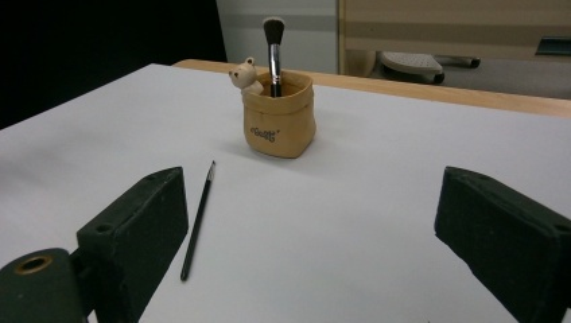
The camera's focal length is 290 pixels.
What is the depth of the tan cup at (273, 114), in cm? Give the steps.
True size ≈ 7.5 cm
Opposite edges: (245, 116), (313, 113)
Size in the image = √((313 − 245)² + (116 − 113)²) = 68 px
Distance from the camera = focal length × true size ÷ size in the image = 290 × 7.5 ÷ 68 = 32.0 cm
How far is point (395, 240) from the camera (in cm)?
23.1
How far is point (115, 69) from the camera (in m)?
1.350
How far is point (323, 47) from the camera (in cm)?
154.4
